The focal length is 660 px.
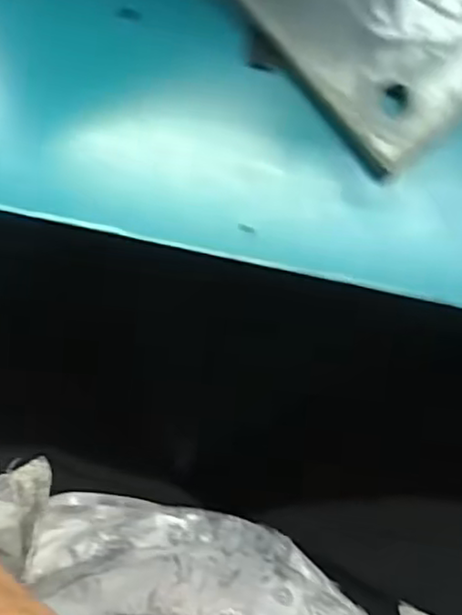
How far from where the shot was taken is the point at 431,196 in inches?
14.83

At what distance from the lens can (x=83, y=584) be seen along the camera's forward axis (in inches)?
11.04

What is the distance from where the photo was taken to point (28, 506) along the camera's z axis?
294mm

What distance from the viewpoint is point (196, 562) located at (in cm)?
33.2

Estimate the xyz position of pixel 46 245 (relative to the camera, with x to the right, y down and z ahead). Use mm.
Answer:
(-247, -79, 899)

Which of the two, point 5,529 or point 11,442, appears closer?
point 5,529

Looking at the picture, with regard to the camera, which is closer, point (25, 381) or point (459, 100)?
point (459, 100)

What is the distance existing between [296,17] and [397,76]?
0.058m

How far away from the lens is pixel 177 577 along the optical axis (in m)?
0.320

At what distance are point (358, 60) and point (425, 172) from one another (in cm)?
6.4

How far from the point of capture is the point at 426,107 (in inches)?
14.77

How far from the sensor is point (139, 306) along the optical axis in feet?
3.004

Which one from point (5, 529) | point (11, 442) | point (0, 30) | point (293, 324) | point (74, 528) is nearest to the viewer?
point (5, 529)

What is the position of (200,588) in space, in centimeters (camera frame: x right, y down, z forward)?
(-1.5, 14.6, 32.5)

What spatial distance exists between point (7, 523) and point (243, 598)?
135 mm

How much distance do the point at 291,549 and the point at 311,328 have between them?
392mm

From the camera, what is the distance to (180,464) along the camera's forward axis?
0.923 meters

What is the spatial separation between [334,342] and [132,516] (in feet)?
1.312

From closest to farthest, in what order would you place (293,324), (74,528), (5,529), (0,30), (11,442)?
1. (5,529)
2. (0,30)
3. (74,528)
4. (293,324)
5. (11,442)

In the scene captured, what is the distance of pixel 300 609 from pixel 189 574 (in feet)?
0.229

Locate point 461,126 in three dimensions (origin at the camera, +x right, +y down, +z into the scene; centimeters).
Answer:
(11.6, -8.8, 38.0)

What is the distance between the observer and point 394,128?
0.367 m

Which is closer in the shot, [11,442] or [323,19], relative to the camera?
[323,19]
